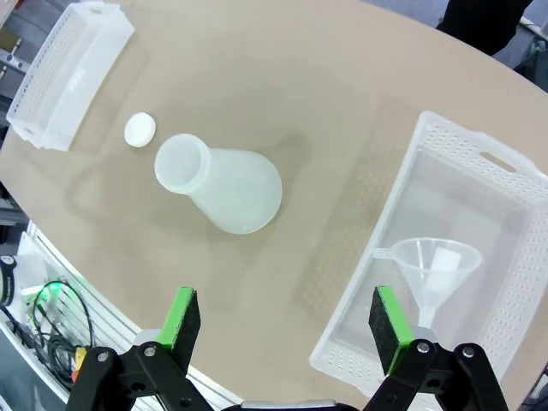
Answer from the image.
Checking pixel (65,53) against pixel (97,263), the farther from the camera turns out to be pixel (65,53).
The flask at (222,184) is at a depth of 10.6 inches.
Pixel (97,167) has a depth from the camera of 18.3 inches.
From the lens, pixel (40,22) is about 76.2 inches away.
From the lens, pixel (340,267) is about 14.3 inches away.
